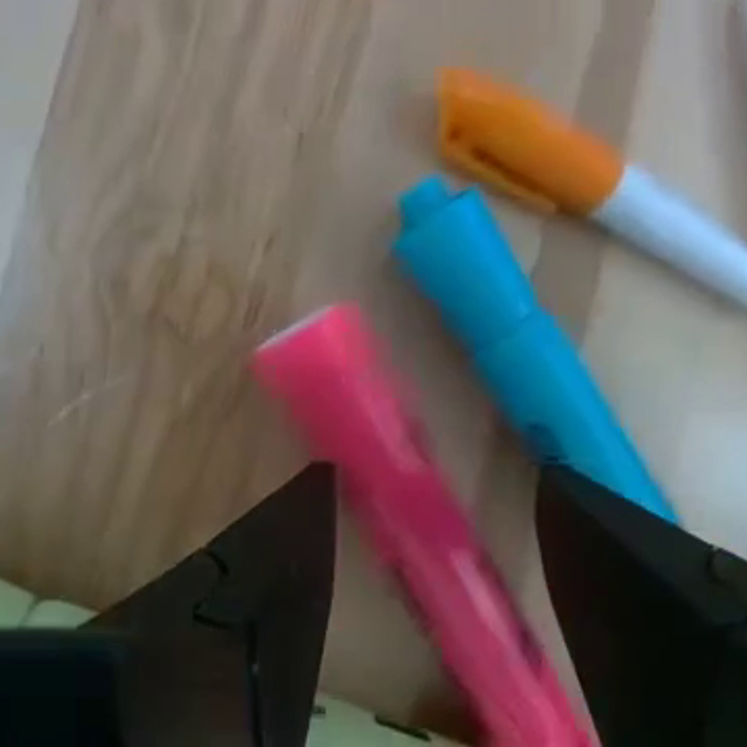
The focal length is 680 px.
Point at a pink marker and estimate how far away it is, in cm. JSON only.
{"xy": [318, 364], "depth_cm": 10.3}
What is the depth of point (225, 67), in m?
0.112
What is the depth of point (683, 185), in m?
0.136
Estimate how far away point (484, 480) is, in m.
0.130
